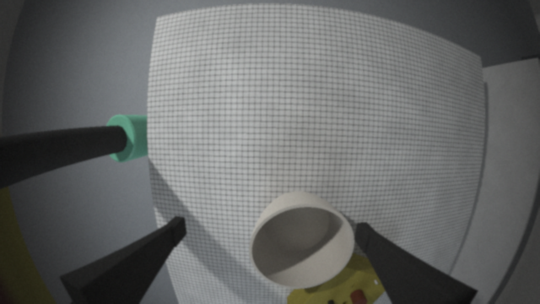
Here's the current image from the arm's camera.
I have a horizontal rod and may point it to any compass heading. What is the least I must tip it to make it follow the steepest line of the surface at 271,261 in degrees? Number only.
82

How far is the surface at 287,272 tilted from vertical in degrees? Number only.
7

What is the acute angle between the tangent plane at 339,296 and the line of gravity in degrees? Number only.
89

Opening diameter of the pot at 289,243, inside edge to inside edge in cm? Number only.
14

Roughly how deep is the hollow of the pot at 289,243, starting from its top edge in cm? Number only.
8

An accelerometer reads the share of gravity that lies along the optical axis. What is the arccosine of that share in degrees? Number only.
8

